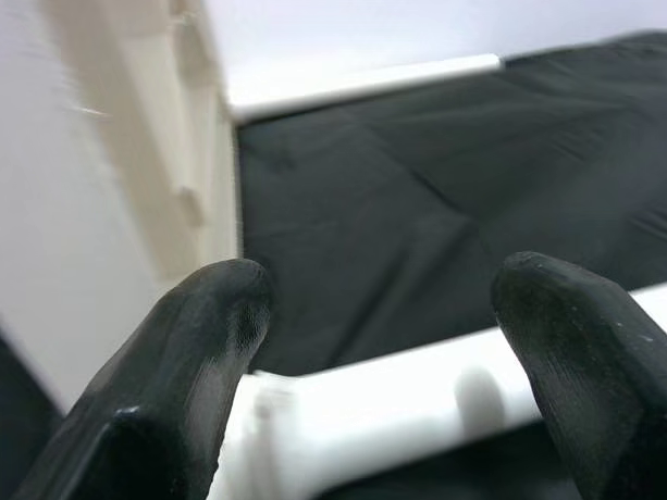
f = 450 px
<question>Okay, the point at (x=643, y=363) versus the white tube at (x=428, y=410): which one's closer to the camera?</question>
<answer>the point at (x=643, y=363)</answer>
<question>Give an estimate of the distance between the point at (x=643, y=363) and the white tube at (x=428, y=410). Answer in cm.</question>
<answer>10 centimetres</answer>
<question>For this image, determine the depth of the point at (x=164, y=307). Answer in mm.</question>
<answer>71 millimetres</answer>
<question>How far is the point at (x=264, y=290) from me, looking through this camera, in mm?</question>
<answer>95 millimetres</answer>
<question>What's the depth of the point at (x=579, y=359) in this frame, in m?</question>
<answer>0.07 metres</answer>
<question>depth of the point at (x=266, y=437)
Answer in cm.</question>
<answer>14 centimetres</answer>
